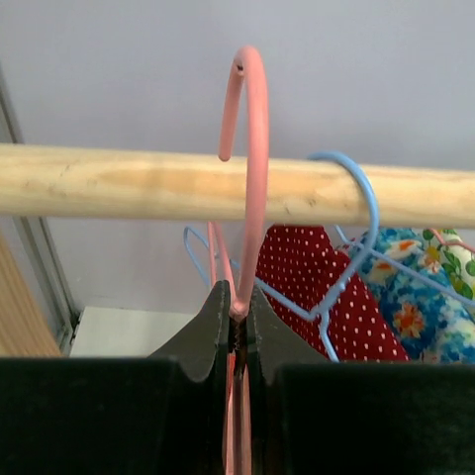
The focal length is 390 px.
Locate the blue hook and estimate the distance from the camera (millimetres). Answer in JSON. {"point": [371, 206], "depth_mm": 152}
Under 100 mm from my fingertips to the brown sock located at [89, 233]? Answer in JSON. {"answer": null}
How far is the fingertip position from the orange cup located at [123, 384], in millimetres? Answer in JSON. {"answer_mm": null}
